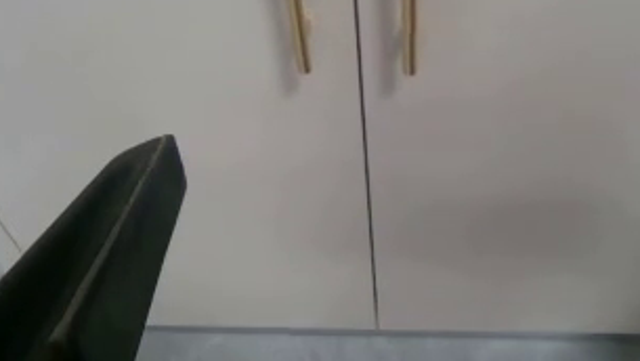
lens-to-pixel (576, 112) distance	55.9 cm
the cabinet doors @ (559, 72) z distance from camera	52.9 cm
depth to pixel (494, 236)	69.6 cm
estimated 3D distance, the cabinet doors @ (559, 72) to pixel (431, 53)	10.4 cm
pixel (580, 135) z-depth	58.0 cm
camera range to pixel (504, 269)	74.1 cm
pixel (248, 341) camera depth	96.1 cm
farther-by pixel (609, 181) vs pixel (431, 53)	9.7 cm
